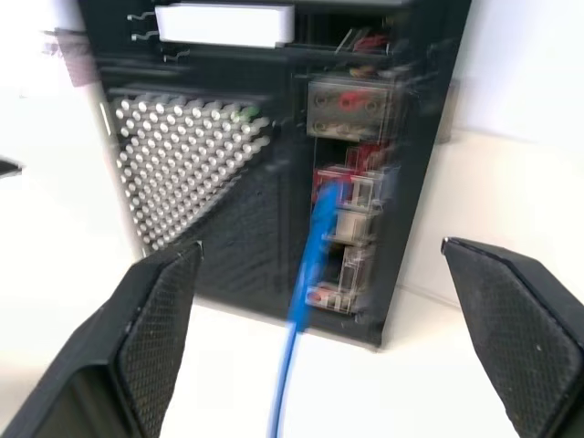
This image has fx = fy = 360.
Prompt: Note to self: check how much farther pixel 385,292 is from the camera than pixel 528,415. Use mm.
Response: 167 mm

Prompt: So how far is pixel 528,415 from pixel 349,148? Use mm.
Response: 139 mm

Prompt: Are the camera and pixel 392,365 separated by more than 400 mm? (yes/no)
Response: No

